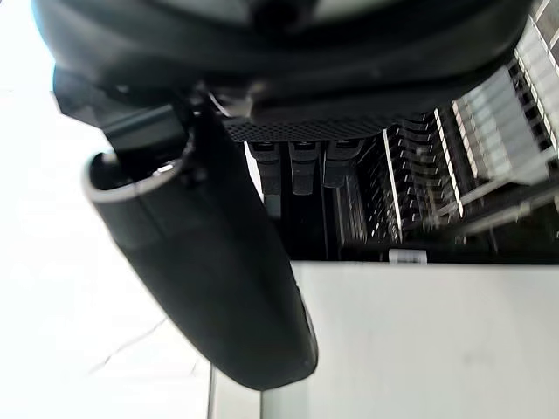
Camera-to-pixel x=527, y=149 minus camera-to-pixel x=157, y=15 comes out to 43.2 cm.
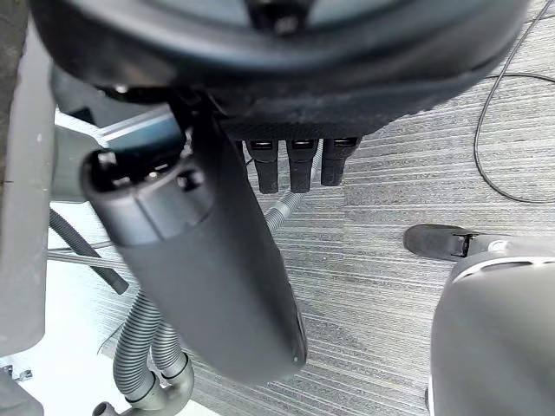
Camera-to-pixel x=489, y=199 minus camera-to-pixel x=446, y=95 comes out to 45.4 cm.
